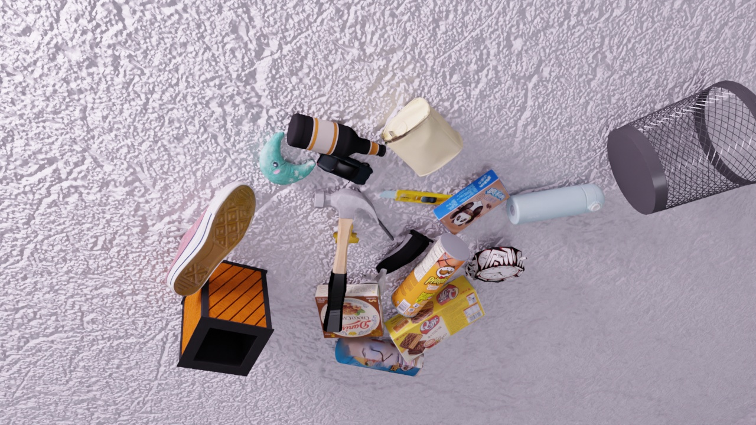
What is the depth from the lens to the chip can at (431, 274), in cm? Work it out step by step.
Opposite edges: (460, 239), (398, 313)
True size across the view ≈ 21.7 cm
Size in pixels = √((460 - 398)² + (313 - 239)²) = 97 px
Focal length ≈ 540 px
Depth = focal length · true size / size in pixels = 540 · 21.7 / 97 = 120.8 cm
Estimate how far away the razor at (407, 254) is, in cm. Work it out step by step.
Opposite edges: (423, 234), (386, 273)
True size across the view ≈ 11.7 cm
Size in pixels = √((423 - 386)² + (273 - 234)²) = 54 px
Depth = focal length · true size / size in pixels = 540 · 11.7 / 54 = 117.0 cm
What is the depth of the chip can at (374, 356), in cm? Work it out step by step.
Opposite edges: (335, 346), (423, 362)
True size across the view ≈ 22.7 cm
Size in pixels = √((423 - 335)² + (362 - 346)²) = 89 px
Depth = focal length · true size / size in pixels = 540 · 22.7 / 89 = 137.7 cm
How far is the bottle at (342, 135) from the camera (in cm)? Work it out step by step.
Opposite edges: (288, 128), (386, 152)
True size across the view ≈ 18.3 cm
Size in pixels = √((386 - 288)² + (152 - 128)²) = 101 px
Depth = focal length · true size / size in pixels = 540 · 18.3 / 101 = 97.8 cm
